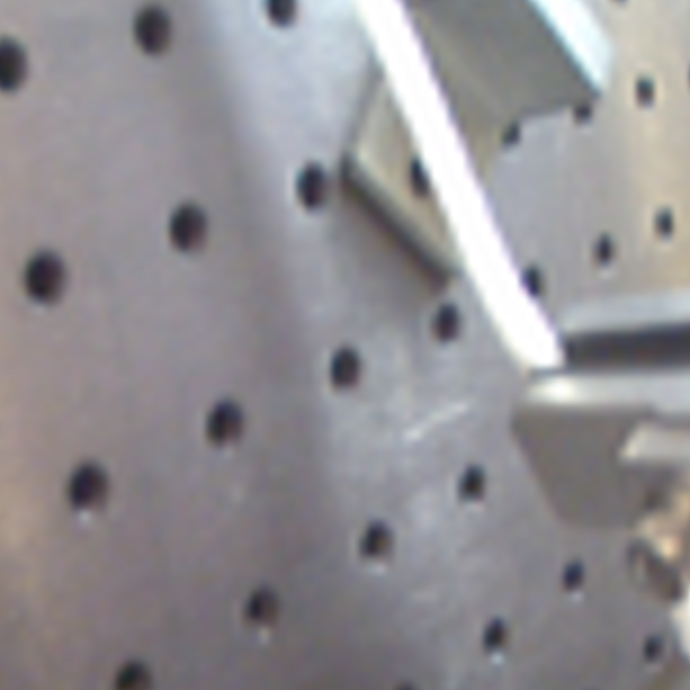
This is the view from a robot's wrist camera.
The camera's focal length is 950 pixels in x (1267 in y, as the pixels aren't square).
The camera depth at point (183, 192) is 14.4 cm.
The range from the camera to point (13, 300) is 12.8 cm.
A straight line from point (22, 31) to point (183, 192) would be 3.1 cm long.
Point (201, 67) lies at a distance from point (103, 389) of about 4.1 cm.
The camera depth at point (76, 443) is 13.3 cm.
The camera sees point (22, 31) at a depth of 12.9 cm.
